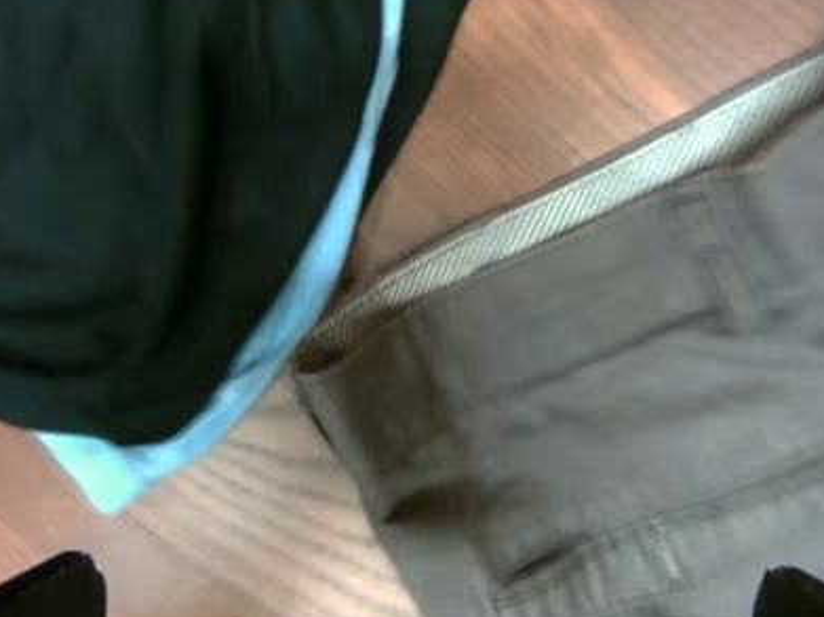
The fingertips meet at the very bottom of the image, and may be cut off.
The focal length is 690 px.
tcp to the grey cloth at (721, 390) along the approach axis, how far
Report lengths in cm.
Roughly 12.7 centimetres.
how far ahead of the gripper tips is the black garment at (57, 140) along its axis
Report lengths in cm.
Approximately 13.8 centimetres.
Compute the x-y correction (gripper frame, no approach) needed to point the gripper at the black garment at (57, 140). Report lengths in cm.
Move the gripper 11.1 centimetres left and 4.0 centimetres up.
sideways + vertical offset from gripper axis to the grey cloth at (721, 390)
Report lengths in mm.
To center the grey cloth at (721, 390) on the tool axis, the gripper moves 96 millimetres right and 38 millimetres down.
